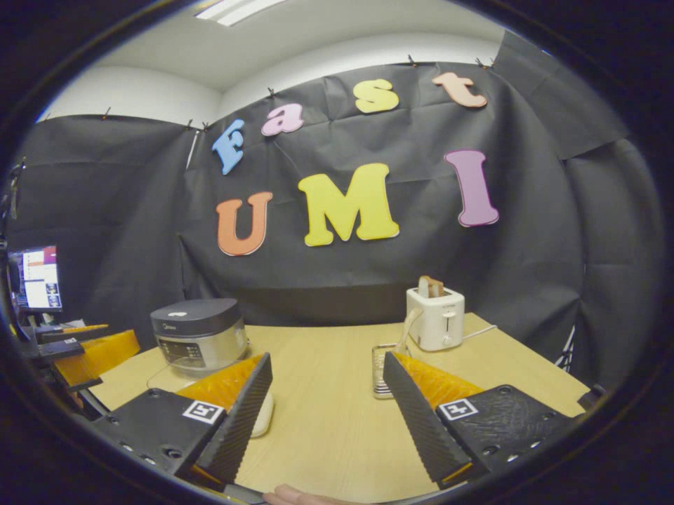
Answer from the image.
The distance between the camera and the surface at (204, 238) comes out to 1012 millimeters.
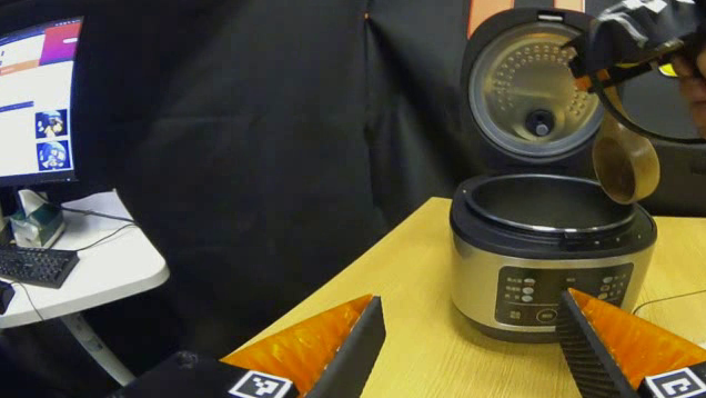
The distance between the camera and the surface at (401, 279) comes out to 472 millimeters.
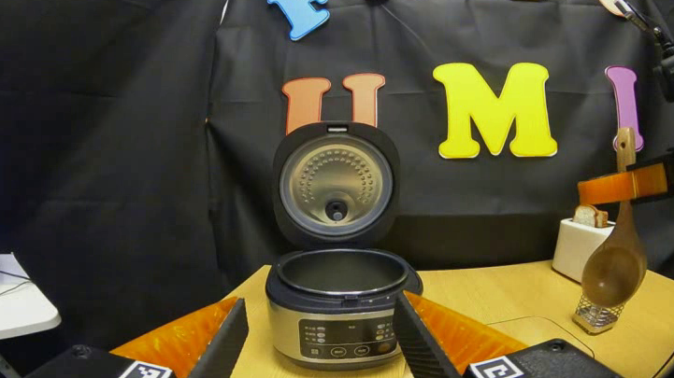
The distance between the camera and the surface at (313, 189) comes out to 518 millimeters.
